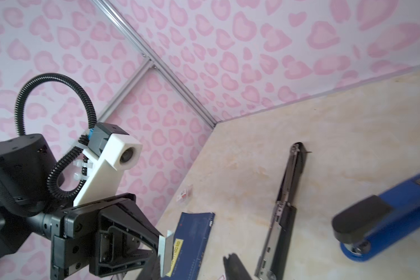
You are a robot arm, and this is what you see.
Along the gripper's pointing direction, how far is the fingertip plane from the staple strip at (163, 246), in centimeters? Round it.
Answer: 6 cm
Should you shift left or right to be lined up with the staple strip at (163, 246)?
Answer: Left
